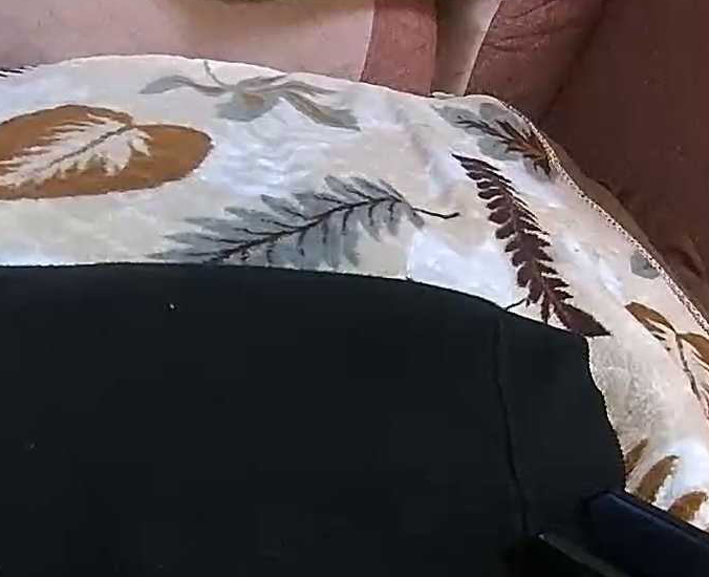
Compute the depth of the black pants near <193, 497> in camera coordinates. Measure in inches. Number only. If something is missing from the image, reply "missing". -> 4.9
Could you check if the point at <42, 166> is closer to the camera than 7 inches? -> No
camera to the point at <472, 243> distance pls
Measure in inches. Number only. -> 13.8
